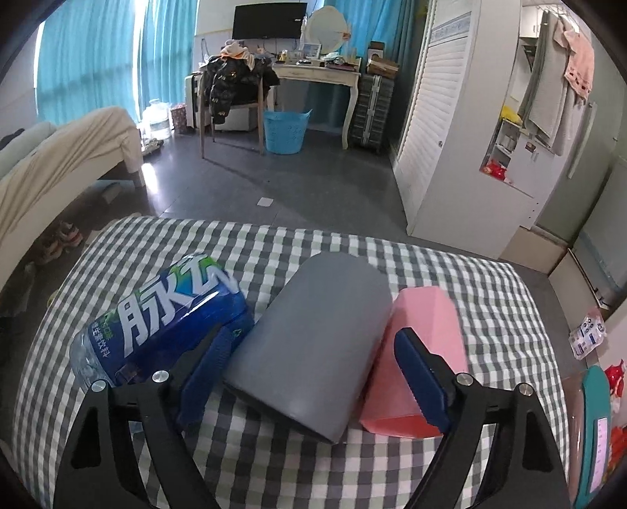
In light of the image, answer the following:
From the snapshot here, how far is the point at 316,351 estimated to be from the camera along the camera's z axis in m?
0.100

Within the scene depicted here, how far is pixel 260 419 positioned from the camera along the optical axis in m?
0.128

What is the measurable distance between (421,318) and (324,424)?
0.287ft

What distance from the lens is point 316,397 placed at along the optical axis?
0.087 m

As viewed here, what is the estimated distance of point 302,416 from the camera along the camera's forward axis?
7.9 centimetres

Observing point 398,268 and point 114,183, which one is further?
point 114,183

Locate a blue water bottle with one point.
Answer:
(164, 313)

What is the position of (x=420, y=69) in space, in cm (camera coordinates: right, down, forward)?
(72.1, -130.9, 111.4)

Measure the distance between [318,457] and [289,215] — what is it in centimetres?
111.6

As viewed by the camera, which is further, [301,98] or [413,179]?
[301,98]

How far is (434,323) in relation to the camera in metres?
0.130

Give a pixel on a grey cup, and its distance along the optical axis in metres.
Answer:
(314, 340), 0.103 metres

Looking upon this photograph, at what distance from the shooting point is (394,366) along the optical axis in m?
0.119

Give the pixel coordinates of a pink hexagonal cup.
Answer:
(423, 332)

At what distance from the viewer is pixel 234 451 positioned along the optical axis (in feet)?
0.361

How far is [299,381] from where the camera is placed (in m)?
0.088

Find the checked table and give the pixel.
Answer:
(353, 250)

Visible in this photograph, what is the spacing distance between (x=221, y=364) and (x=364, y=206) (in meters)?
1.313

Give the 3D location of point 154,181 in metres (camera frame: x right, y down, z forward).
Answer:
(-1.070, -0.553, 1.304)

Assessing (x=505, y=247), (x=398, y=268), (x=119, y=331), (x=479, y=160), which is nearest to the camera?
(x=119, y=331)

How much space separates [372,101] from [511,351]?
79.72 inches
